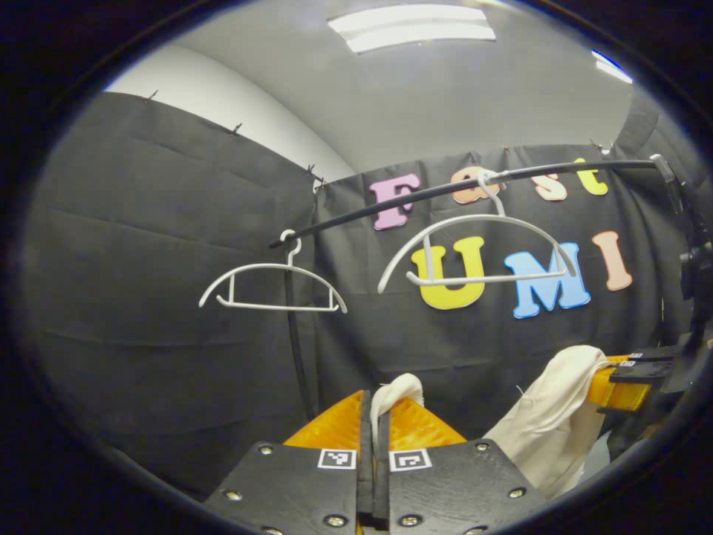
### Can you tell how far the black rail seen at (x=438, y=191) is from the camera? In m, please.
approx. 0.375 meters

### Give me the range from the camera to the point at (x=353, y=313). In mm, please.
approx. 1056 millimeters

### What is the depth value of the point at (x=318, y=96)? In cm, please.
approx. 164.9 centimeters

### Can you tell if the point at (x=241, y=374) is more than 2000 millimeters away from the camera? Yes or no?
no

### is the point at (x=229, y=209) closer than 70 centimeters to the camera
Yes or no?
no

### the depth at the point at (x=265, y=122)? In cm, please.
approx. 141.8 centimeters

